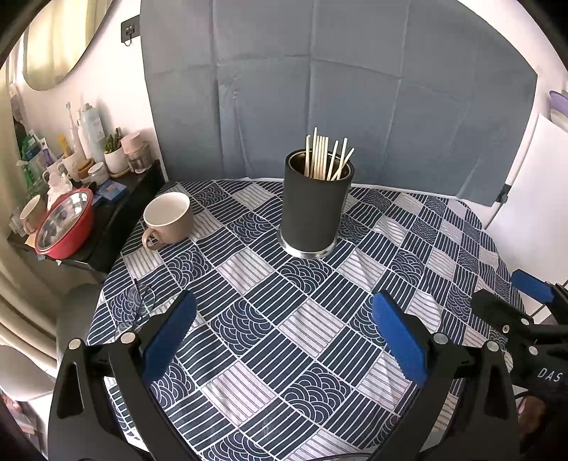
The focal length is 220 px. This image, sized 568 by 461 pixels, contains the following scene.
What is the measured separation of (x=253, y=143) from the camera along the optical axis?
489 millimetres

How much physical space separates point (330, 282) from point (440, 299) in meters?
0.235

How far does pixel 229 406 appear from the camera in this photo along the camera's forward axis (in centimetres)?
21.3

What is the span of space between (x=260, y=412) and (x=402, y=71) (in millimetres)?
667

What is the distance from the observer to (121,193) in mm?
399

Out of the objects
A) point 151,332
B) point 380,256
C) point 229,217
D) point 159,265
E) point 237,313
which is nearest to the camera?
point 151,332

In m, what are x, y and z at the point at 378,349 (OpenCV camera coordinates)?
(0.146, 0.182, 0.276)

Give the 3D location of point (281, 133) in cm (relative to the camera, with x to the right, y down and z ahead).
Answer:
(-0.3, -22.5, 46.9)

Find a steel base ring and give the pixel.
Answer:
(308, 255)

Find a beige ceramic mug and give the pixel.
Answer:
(168,219)

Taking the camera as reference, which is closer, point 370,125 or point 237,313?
point 237,313

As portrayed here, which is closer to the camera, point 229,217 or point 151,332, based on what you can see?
point 151,332

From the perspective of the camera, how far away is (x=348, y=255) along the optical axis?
15.86 inches

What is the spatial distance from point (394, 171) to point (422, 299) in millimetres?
352

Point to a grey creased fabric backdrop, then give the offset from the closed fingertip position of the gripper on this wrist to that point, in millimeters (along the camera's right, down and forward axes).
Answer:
(338, 88), offset (117, -337, 251)

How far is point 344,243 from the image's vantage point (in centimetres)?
42.5

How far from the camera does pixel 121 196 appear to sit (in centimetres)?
39.7

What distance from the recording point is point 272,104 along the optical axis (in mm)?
416

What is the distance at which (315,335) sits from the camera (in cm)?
29.6

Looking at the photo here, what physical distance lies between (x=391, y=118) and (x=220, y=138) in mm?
413
